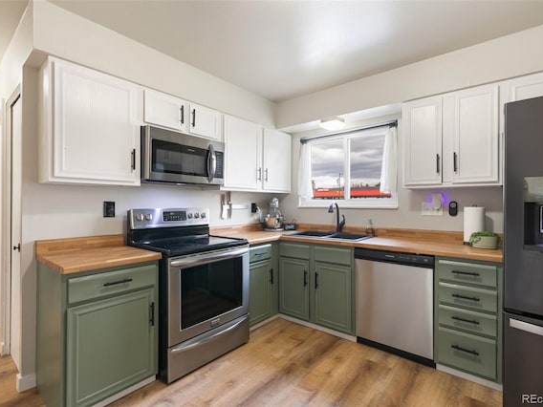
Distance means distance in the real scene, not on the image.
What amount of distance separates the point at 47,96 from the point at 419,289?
2.85m

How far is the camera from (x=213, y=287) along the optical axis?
2.27 meters

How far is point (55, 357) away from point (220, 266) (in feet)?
3.65

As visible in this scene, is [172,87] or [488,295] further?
[172,87]

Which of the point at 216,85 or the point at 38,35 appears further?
the point at 216,85

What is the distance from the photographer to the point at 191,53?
239cm

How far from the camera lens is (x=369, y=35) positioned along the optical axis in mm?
2081

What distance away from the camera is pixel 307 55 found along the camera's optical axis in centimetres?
239

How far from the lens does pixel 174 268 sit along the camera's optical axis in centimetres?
197

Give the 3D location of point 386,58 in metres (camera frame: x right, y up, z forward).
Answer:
(0.98, 1.23, 2.42)

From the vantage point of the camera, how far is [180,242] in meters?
2.41

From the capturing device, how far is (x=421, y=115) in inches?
97.7

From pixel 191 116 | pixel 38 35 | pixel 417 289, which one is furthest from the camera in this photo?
pixel 191 116

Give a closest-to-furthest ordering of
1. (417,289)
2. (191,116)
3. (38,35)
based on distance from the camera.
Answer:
1. (38,35)
2. (417,289)
3. (191,116)

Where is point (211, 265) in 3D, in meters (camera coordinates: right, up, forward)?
(-0.46, -0.48, 2.24)

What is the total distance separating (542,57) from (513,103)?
747 mm

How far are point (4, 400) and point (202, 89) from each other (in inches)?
105

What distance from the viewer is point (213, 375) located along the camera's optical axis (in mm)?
2069

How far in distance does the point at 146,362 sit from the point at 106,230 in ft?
3.35

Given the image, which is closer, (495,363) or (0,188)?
(495,363)

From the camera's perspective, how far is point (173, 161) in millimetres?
2374

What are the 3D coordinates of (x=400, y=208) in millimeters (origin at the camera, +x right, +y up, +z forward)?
(1301, -53, 2870)

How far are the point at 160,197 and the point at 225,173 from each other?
657 millimetres
